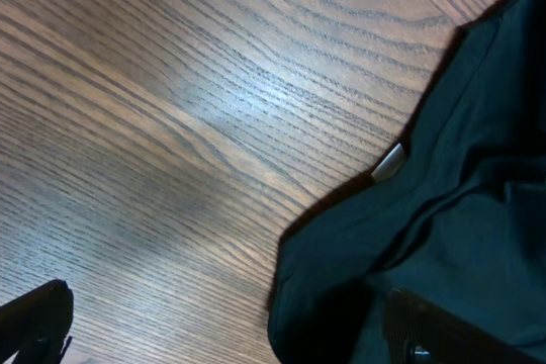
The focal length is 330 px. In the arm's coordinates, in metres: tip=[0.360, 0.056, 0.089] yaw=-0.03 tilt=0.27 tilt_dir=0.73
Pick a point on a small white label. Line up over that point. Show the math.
Small white label: at (389, 162)
Going straight down, the gripper lands at: (196, 196)
Offset right in the image ≈ 0.121 m
Offset up in the image ≈ 0.017 m
Image right, in the arm's axes = (cos(yaw), sin(yaw)) = (cos(-0.03), sin(-0.03)) = (1.000, -0.030)
Image up, in the arm's axes = (-sin(yaw), cos(yaw)) = (0.030, 1.000)
Move = offset right × image right + offset up × image up = 0.121 × (1.000, -0.030) + 0.017 × (0.030, 1.000) = (0.122, 0.013) m
Goal = tip + move = (0.360, 0.056) + (0.122, 0.013) = (0.482, 0.069) m
Length of the move = √(0.122² + 0.013²) = 0.123 m
Already lined up (within 0.02 m)? 0.123 ≥ 0.02, so no
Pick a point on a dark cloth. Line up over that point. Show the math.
Dark cloth: at (451, 202)
Going straight down, the gripper lands at: (196, 196)
Offset right in the image ≈ 0.169 m
Offset up in the image ≈ -0.012 m
Image right, in the arm's axes = (cos(yaw), sin(yaw)) = (cos(-0.03), sin(-0.03)) = (1.000, -0.030)
Image up, in the arm's axes = (-sin(yaw), cos(yaw)) = (0.030, 1.000)
Move = offset right × image right + offset up × image up = 0.169 × (1.000, -0.030) + (-0.012) × (0.030, 1.000) = (0.169, -0.017) m
Goal = tip + move = (0.360, 0.056) + (0.169, -0.017) = (0.529, 0.039) m
Length of the move = √(0.169² + (-0.017)²) = 0.170 m
Already lined up (within 0.02 m)? 0.170 ≥ 0.02, so no
